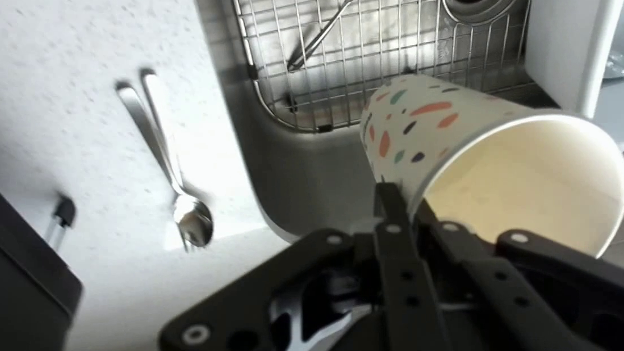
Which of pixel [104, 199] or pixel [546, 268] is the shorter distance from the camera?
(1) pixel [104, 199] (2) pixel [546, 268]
2
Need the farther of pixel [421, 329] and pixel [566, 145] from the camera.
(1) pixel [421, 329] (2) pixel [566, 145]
2
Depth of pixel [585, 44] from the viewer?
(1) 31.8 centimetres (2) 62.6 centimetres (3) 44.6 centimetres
3
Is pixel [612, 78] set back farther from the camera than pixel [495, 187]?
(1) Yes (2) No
1
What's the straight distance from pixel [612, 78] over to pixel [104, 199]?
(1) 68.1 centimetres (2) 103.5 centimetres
1
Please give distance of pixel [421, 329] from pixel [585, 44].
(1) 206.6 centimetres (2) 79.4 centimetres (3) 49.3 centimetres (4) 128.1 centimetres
3
